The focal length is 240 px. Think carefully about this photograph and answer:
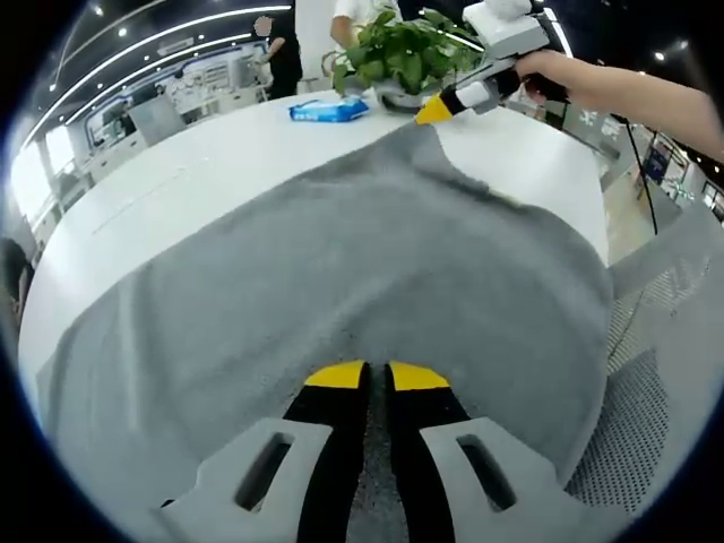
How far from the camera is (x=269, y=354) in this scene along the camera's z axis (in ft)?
0.396

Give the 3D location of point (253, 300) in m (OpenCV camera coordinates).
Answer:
(-0.078, 0.024, 0.145)

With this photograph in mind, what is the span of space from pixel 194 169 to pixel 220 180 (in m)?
0.121

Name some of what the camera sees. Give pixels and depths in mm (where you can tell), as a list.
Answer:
- blue packet (324, 109): 432 mm
- grey towel (339, 272): 164 mm
- plant (402, 45)
- mesh chair (645, 396)
- white table (170, 170)

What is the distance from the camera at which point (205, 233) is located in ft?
0.625

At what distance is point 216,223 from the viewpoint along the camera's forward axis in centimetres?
20.1

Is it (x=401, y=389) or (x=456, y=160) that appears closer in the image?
(x=401, y=389)

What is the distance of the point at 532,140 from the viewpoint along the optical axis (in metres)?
0.518

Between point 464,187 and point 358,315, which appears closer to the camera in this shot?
point 358,315

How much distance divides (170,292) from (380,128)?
42.9 centimetres

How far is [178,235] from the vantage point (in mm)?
189

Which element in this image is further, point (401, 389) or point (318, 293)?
point (318, 293)

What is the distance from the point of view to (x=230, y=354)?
11.7 centimetres

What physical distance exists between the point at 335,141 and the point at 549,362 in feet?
1.281

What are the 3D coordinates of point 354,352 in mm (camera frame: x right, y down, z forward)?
(-9, 48, 126)

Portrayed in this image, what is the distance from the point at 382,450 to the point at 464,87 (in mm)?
289

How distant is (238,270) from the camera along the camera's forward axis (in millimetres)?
161

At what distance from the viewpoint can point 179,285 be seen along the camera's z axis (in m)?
0.148
